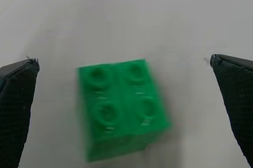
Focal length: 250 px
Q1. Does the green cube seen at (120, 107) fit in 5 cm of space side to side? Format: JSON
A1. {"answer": true}

